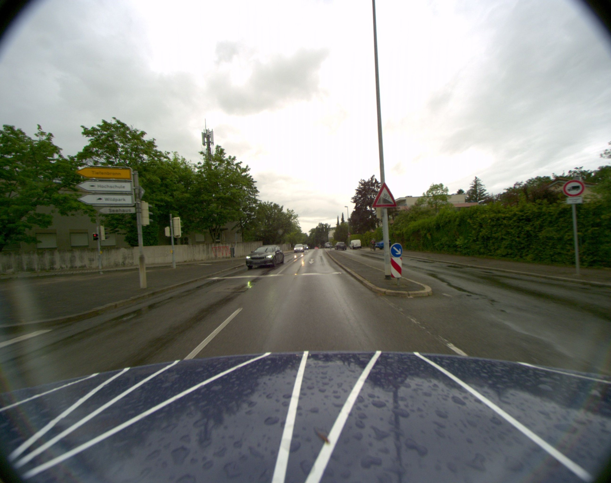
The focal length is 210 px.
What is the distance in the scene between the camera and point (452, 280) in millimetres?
16464

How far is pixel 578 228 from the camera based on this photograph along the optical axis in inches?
347

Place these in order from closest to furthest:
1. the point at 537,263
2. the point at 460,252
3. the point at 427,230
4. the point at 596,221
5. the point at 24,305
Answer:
the point at 24,305, the point at 596,221, the point at 537,263, the point at 460,252, the point at 427,230

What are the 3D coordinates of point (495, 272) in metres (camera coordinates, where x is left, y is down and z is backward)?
(-8.51, 1.29, -9.67)

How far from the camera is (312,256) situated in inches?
982

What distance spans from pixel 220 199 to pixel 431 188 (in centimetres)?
3739

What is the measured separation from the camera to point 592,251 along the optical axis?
8411 mm

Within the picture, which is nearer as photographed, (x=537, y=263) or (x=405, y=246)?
(x=537, y=263)

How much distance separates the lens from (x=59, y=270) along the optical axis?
53.5ft

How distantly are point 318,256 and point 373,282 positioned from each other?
16.1 m

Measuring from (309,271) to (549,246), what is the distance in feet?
36.8

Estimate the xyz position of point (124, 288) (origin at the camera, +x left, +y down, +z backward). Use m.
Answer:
(7.03, 1.73, -8.28)

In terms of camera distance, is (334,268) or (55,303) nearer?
(55,303)

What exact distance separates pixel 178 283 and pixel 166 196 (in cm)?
1999

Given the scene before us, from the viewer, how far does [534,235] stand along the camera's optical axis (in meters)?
10.4

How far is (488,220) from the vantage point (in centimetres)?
1292

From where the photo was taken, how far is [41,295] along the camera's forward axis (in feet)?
24.8

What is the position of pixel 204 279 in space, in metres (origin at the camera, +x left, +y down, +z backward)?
(4.99, 1.72, -10.44)

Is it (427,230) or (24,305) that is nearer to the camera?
(24,305)

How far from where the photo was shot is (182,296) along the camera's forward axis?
24.5ft

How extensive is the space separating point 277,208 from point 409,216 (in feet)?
123

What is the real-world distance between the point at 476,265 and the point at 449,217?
240 inches

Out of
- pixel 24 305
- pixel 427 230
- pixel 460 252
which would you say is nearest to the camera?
pixel 24 305
